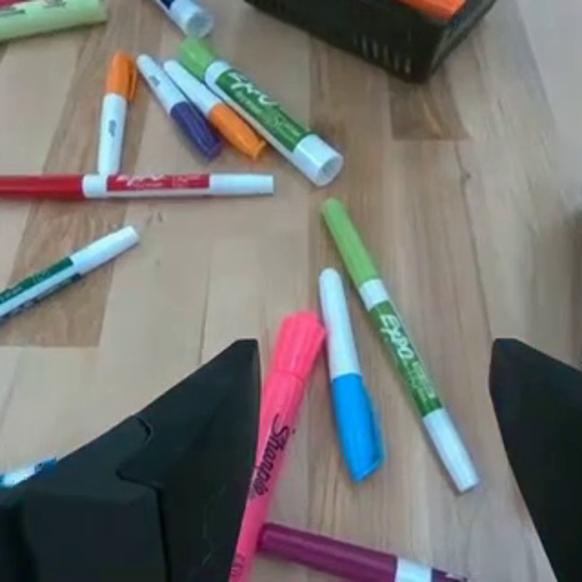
forward gap from the gripper tips along the tool axis to the teal cap at pixel <195, 57> - 24.0 cm
L/R offset from the fingertips to the teal cap at pixel <195, 57> - left by 7.9 cm
remaining end effector advance to the green marker at pixel <357, 257> - 14.6 cm
